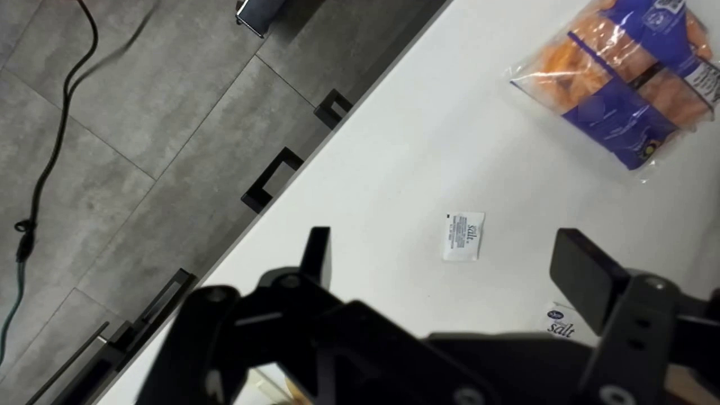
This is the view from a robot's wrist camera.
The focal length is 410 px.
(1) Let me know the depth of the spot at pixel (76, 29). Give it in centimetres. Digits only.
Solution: 103.1
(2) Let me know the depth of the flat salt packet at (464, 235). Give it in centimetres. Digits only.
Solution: 29.1
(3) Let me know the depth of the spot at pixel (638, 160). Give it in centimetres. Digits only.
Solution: 26.0
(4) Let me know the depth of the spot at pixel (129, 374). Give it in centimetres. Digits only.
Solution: 33.1
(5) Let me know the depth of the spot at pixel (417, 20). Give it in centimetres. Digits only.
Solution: 105.1
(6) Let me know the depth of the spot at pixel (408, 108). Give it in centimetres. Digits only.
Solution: 26.4
